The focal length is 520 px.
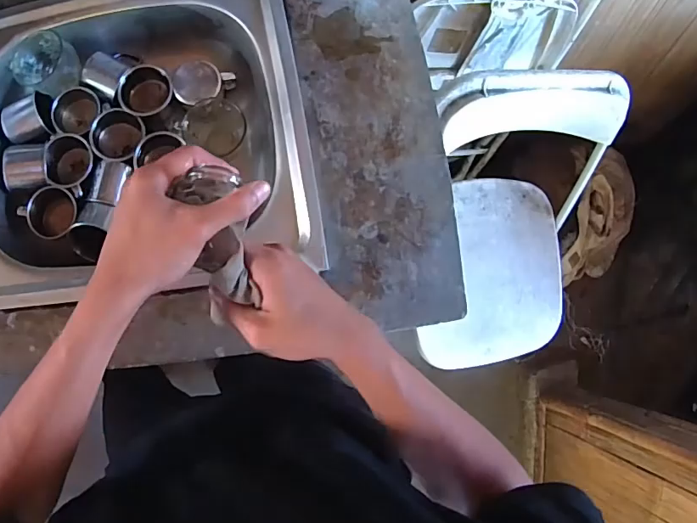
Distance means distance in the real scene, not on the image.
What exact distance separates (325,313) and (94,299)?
0.17 metres

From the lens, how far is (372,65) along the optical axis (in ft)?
1.99

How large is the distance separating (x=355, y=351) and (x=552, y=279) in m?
0.84

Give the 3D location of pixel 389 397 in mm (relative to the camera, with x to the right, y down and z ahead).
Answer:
(34, 103, 393)

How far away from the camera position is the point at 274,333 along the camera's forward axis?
1.230 feet

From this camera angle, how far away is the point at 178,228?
338 millimetres

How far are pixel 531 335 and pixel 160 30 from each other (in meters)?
0.92

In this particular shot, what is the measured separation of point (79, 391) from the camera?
1.085 ft

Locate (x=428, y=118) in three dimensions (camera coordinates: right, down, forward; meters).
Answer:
(0.102, -0.169, 0.613)

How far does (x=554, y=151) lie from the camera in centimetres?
139.3

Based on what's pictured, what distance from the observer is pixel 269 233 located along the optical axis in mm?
569

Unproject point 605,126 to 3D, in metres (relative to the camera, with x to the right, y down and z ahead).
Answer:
(0.480, -0.228, 0.844)

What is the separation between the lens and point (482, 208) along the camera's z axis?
1100mm

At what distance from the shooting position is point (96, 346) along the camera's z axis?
0.33 m

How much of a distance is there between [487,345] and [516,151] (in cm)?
63.6

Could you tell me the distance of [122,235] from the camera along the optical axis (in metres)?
0.34
